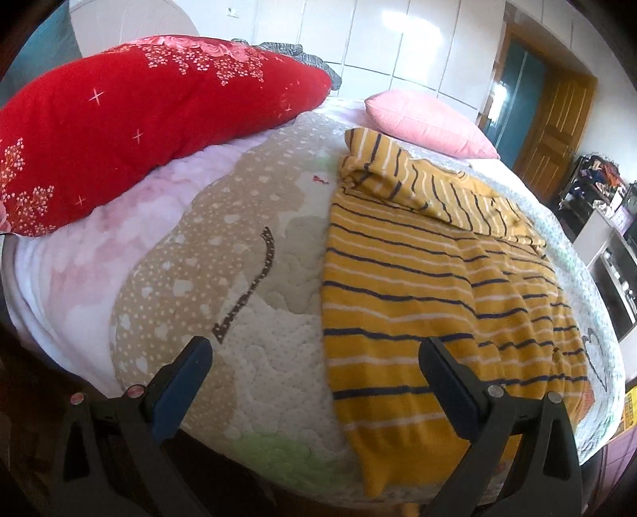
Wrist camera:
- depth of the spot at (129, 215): 24.0cm.
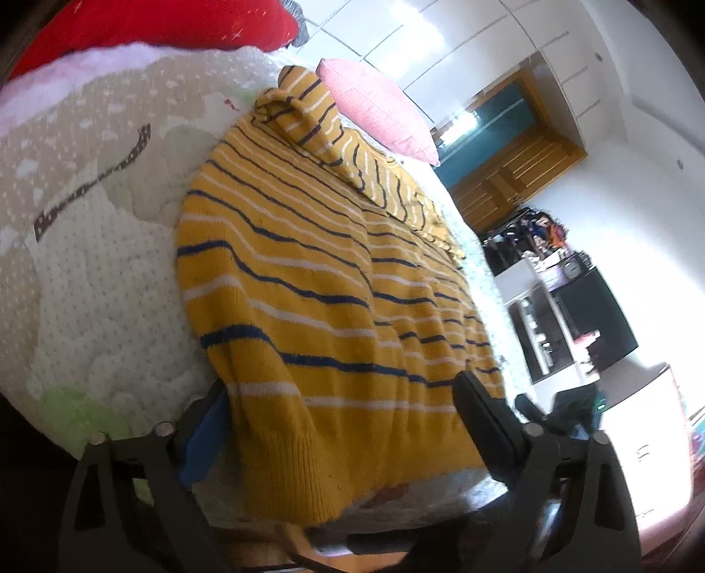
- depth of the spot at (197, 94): 19.6cm.
